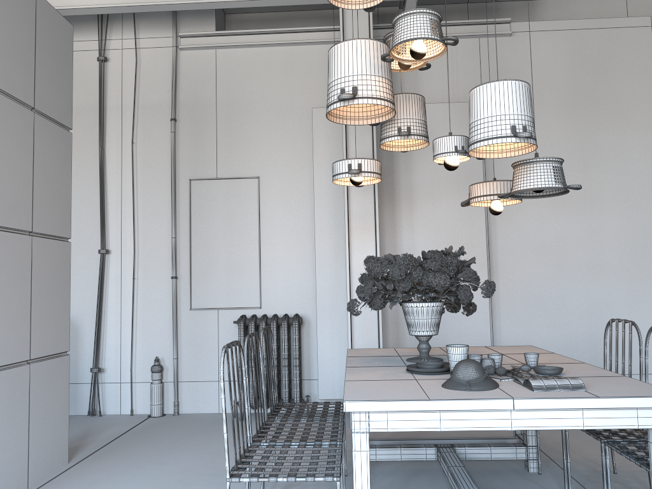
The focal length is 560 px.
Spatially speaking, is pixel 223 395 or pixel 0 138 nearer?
pixel 223 395

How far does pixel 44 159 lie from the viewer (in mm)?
3834

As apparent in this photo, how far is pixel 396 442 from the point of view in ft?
13.5

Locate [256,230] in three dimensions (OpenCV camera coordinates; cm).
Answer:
(-70, -14, 571)

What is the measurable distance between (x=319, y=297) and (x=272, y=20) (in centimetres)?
321

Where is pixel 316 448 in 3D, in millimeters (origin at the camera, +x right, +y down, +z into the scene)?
(-43, 946, 2619)

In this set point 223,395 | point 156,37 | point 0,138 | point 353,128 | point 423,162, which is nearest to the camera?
point 223,395

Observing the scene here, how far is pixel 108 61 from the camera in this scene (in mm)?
5928

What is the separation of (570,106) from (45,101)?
4750mm

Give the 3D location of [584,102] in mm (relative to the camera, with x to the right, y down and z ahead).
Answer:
(2596, -1427, 5663)

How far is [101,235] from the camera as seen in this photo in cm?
574

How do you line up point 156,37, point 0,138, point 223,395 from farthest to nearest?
point 156,37, point 0,138, point 223,395

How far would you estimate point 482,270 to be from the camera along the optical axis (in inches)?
213

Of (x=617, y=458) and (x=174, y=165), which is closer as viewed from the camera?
(x=617, y=458)

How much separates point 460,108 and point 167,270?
334 centimetres

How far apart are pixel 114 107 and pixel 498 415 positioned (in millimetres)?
5172

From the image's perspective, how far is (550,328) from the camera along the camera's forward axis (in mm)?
5509

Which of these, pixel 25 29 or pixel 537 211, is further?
pixel 537 211

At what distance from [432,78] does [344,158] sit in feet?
4.89

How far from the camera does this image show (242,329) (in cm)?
531

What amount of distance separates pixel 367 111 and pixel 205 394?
3437mm

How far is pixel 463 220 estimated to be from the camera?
5.46 m

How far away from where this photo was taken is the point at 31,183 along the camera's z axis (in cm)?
367
